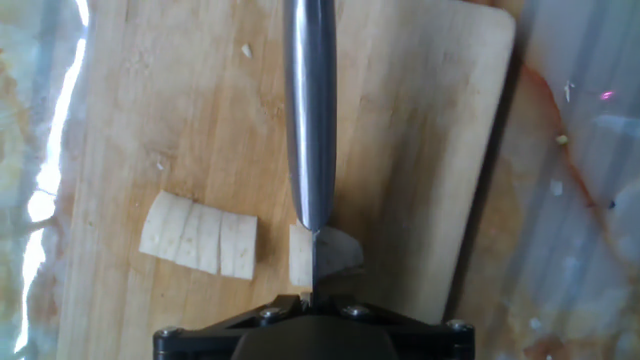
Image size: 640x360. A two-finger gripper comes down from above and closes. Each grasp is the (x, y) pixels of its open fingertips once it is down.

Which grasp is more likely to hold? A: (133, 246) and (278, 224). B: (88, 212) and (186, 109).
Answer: A

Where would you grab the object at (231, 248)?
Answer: [[198, 278], [215, 188]]

